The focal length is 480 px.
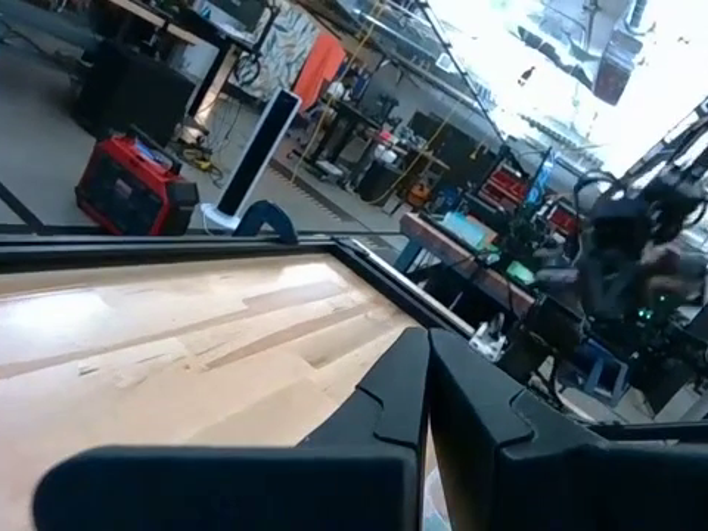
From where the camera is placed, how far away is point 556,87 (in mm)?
4521

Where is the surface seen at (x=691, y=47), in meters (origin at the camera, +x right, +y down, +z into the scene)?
(2.773, -1.792, 3.717)

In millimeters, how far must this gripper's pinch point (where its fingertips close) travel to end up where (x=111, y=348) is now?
314

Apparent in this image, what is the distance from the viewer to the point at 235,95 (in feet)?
15.629

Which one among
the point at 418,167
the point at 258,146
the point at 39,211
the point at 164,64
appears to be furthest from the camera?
the point at 418,167

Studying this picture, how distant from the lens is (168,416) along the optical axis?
32.7 centimetres

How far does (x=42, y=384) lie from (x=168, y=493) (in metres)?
0.318

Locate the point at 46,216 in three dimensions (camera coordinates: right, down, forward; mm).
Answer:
(-1291, -207, 2098)

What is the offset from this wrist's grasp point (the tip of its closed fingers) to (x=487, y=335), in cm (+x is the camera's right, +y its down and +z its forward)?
(22.3, 10.6, 73.5)

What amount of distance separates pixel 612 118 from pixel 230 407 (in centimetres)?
500.7

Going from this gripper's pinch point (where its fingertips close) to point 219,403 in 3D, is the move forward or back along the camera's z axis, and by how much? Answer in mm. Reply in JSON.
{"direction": "forward", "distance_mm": 256}

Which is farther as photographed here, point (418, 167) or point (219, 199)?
point (418, 167)

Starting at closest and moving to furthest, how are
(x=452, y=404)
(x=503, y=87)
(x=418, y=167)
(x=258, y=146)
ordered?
(x=452, y=404) → (x=258, y=146) → (x=503, y=87) → (x=418, y=167)

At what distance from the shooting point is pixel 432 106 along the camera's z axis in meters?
4.975

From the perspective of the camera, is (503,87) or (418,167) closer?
(503,87)

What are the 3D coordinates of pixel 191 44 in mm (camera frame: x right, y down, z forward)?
(-1216, -1656, 3678)

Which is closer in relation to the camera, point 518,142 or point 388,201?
point 518,142

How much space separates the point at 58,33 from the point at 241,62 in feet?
5.820

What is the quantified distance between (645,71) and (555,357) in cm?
442.0

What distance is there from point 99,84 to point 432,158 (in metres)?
3.140

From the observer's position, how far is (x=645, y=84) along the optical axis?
4.136 metres

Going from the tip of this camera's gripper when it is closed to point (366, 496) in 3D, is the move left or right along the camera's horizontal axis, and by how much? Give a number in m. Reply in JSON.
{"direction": "left", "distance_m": 0.017}

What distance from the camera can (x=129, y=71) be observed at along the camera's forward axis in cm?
305.9

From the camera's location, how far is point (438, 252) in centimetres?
179.9

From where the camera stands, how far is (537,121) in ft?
15.252

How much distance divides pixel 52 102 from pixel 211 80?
1.326 meters

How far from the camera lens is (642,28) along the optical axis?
3.873 metres
